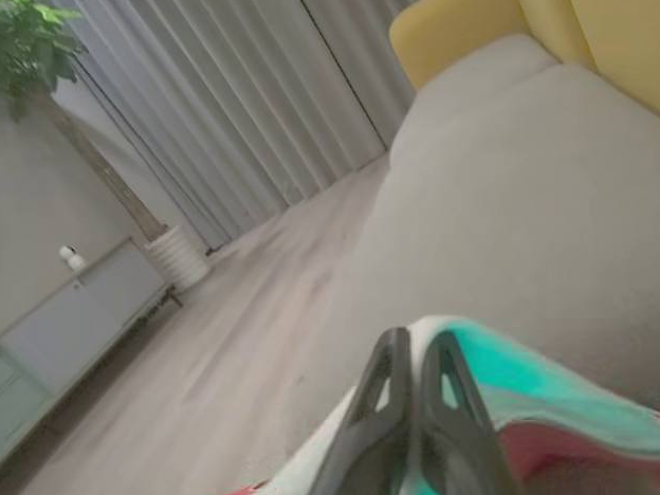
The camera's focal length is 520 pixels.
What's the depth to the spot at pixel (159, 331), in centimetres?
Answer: Estimated at 310.7 centimetres.
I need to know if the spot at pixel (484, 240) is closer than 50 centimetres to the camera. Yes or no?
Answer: No.
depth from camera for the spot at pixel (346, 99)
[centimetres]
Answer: Its depth is about 370.9 centimetres.
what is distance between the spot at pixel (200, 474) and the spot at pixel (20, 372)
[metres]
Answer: roughly 1.333 metres
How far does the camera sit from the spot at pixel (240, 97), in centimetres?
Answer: About 385.3 centimetres from the camera.
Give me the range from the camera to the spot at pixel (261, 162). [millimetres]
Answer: I'd say 4022 millimetres.
